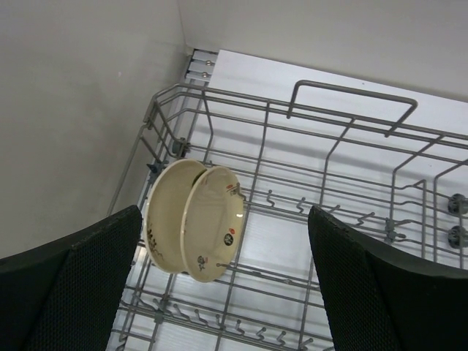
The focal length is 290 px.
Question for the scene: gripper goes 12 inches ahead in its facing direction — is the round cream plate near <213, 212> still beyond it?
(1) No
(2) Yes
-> 1
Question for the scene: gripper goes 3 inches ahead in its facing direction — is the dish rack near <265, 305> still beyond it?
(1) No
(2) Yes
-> 1
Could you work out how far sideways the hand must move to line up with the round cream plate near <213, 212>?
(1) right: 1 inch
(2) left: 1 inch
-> 2
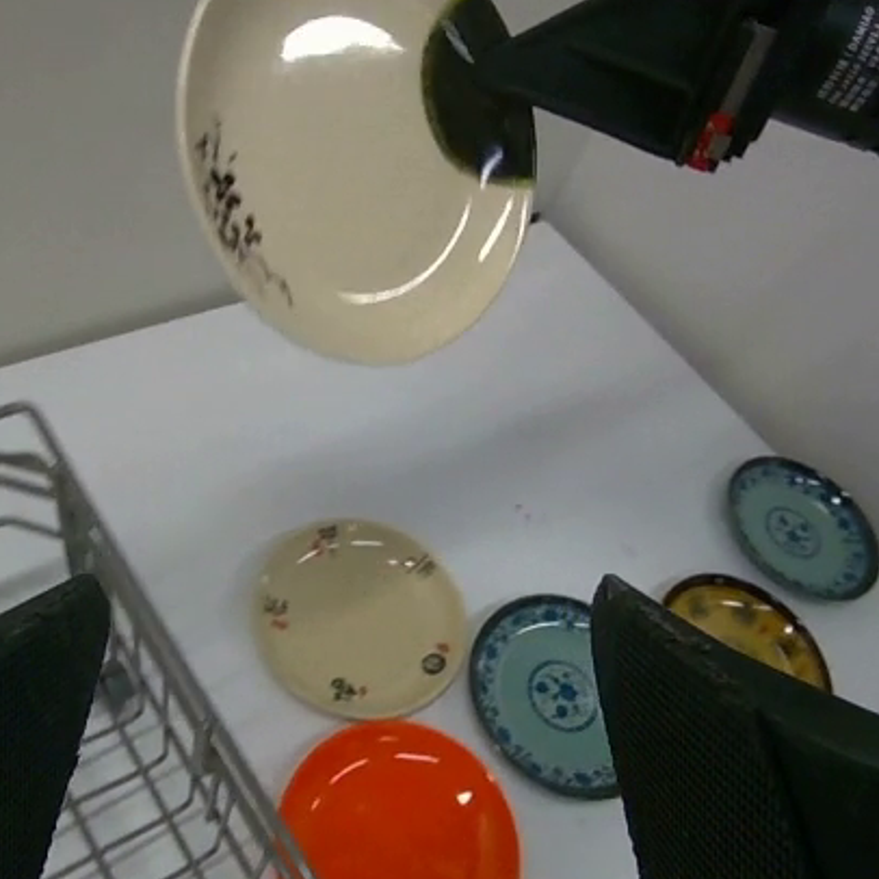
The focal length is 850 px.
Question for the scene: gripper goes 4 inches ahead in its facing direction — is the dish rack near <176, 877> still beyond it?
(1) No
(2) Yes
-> 1
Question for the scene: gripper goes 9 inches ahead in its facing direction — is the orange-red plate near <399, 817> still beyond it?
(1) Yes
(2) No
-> 2
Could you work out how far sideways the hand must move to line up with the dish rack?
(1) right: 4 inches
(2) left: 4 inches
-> 2
